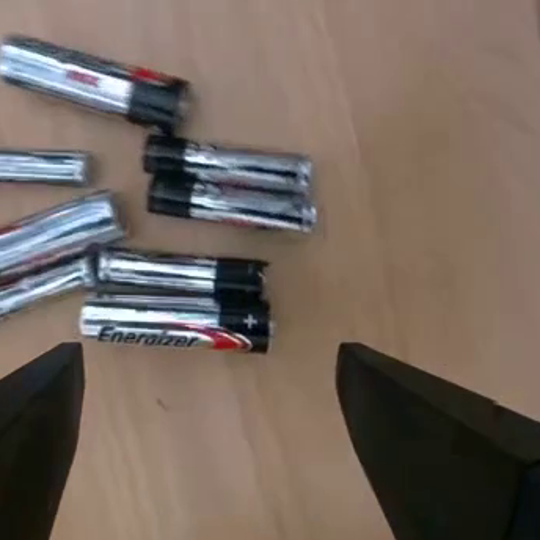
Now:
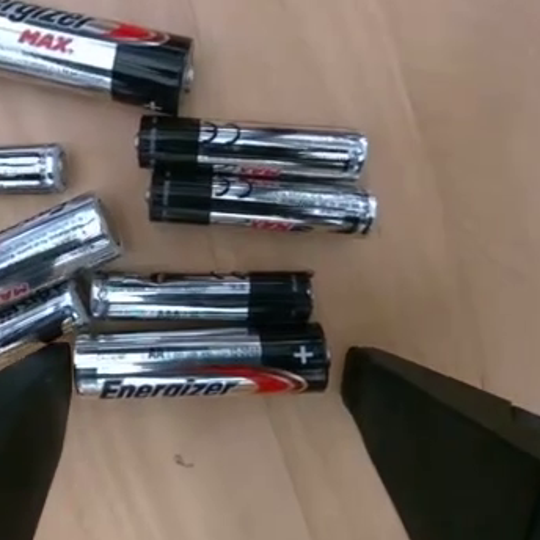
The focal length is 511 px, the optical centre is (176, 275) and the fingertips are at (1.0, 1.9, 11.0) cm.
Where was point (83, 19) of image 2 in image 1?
[112, 63]
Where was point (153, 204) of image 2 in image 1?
[149, 200]
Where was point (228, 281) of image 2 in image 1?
[201, 262]
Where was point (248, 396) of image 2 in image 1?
[208, 351]
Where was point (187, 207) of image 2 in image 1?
[174, 205]
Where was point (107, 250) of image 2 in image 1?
[115, 232]
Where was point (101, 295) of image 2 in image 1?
[106, 264]
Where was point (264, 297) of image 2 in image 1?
[226, 276]
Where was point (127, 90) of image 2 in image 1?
[138, 115]
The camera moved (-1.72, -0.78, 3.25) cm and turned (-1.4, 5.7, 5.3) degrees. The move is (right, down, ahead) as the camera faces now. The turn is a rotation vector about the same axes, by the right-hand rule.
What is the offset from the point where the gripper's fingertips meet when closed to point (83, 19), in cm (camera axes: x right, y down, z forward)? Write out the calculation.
In image 1: (112, 63)
Lens distortion: small
With the camera's turn undone = (112, 63) rotated by (1.4, -5.7, -5.3) degrees = (38, 53)
Disparity in x = 38 - 83 = -45 px
Pixels from centre = 38 - 176 = -138 px
Depth = (focal length · move right - pixels from centre · move ahead) / disparity = (511 · (-1.72) - (-138) · 3.25) / (-45) = (-878.92 - (-448.5)) / (-45) = -430.42 / (-45) = 9.6 cm
Right of the camera = (x - centre x) · depth / focal length = (83 - 176) · 9.6 / 511 = -1.7 cm
Down from the camera = (y - centre y) · depth / focal length = (19 - 275) · 9.6 / 511 = -4.8 cm
Offset = (right, down, depth) - fingertips = (-1.7, -4.8, 9.6) - (1.0, 1.9, 11.0) = (-2.7, -6.7, -1.4) cm
Between the fingers? no
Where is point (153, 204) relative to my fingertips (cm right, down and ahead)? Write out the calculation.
In image 1: (149, 200)
Lens distortion: small
With the camera's turn undone = (149, 200) rotated by (1.4, -5.7, -5.3) degrees = (90, 192)
Disparity in x = 90 - 153 = -63 px
Pixels from centre = 90 - 176 = -86 px
Depth = (focal length · move right - pixels from centre · move ahead) / disparity = (511 · (-1.72) - (-86) · 3.25) / (-63) = (-878.92 - (-279.5)) / (-63) = -599.42 / (-63) = 9.5 cm
Right of the camera = (x - centre x) · depth / focal length = (153 - 176) · 9.5 / 511 = -0.4 cm
Down from the camera = (y - centre y) · depth / focal length = (204 - 275) · 9.5 / 511 = -1.3 cm
Offset = (right, down, depth) - fingertips = (-0.4, -1.3, 9.5) - (1.0, 1.9, 11.0) = (-1.4, -3.2, -1.5) cm
Between the fingers? no
